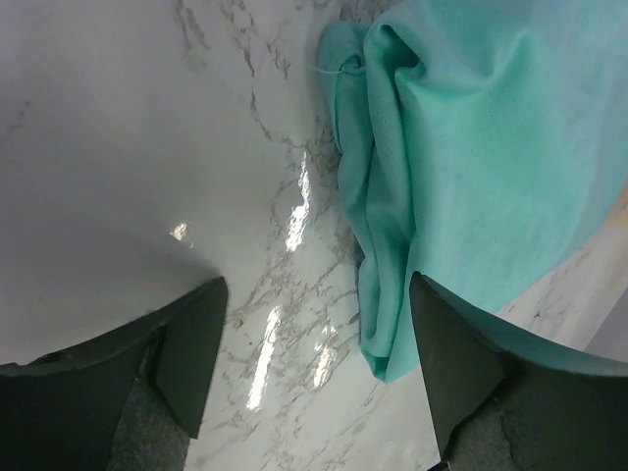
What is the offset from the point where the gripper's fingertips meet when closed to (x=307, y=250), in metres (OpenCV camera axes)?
(-0.003, -0.013, 0.020)

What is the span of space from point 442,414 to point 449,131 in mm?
89

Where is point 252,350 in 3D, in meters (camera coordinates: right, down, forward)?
(-0.031, 0.053, 0.180)

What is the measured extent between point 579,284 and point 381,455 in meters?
0.315

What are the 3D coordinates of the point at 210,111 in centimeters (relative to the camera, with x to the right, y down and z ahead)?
(-3.3, -3.8, 11.7)

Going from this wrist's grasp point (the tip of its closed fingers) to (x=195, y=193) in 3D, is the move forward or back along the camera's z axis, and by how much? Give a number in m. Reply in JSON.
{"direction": "back", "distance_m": 0.022}

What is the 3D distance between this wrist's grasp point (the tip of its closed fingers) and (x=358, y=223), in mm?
32

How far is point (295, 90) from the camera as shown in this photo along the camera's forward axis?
0.130 metres

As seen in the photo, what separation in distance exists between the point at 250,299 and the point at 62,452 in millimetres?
105

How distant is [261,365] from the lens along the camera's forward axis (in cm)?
18.9

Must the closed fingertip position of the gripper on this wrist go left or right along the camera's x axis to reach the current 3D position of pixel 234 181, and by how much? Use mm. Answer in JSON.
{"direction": "left", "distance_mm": 28}

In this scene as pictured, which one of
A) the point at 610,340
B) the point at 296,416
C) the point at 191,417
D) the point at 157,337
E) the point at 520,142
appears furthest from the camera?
the point at 610,340

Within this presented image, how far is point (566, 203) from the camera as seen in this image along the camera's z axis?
0.201 meters

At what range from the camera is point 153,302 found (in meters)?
0.138

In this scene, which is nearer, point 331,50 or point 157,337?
point 157,337

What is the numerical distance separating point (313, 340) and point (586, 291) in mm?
461

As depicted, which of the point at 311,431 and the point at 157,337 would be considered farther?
the point at 311,431

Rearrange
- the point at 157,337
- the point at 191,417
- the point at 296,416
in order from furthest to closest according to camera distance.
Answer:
the point at 296,416
the point at 191,417
the point at 157,337

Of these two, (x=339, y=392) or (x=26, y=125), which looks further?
(x=339, y=392)

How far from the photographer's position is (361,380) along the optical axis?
25.7 centimetres

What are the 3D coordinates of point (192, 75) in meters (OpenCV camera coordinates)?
(-0.036, -0.046, 0.110)

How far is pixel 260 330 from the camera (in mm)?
176

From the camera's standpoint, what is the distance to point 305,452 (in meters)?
0.262

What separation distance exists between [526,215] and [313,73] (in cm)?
12.7

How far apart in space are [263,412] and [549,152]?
0.631 ft

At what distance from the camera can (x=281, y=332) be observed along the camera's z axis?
18.6 cm

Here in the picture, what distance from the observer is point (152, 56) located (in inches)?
4.00
